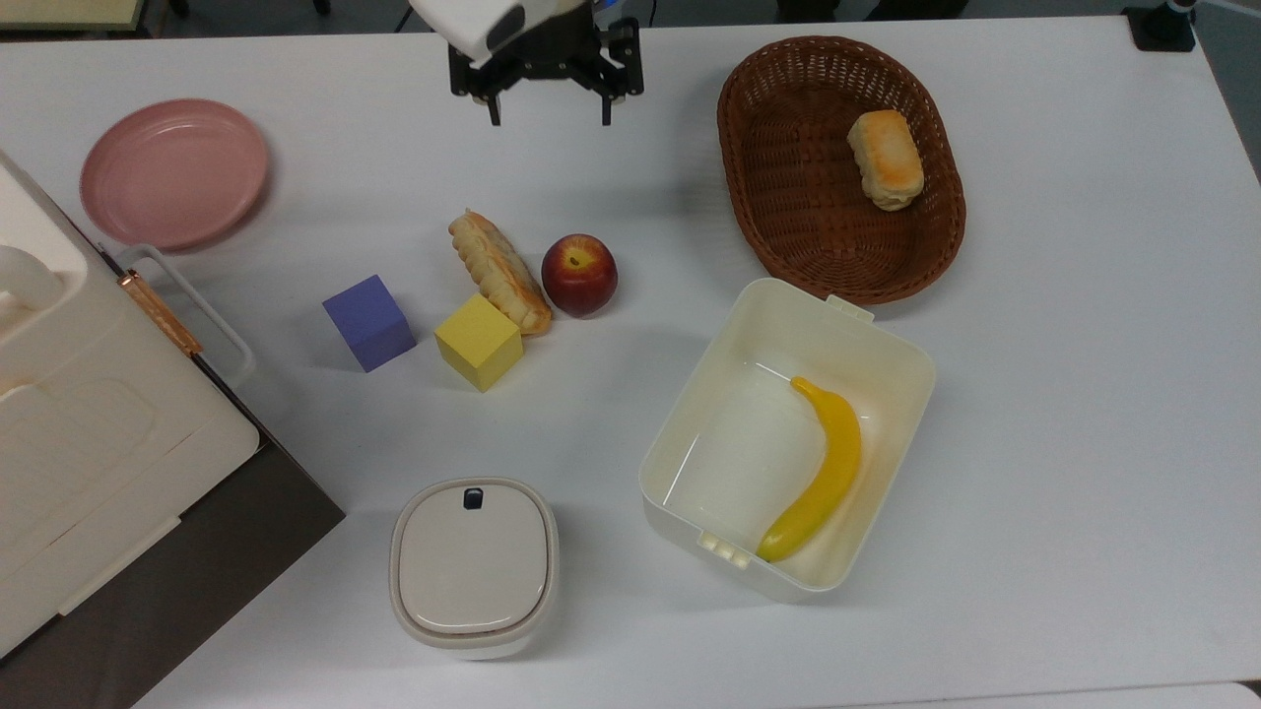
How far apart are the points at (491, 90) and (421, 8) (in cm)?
14.7
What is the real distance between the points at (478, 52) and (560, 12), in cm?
7.4
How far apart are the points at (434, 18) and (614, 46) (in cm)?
16.0
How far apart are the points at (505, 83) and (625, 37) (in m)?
0.099
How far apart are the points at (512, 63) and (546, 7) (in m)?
0.111
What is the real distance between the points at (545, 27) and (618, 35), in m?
0.081
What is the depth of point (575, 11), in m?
0.593
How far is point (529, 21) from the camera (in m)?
0.564
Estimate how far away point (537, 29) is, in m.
0.593
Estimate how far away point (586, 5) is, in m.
0.604
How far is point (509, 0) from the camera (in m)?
0.538
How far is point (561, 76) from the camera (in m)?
0.669
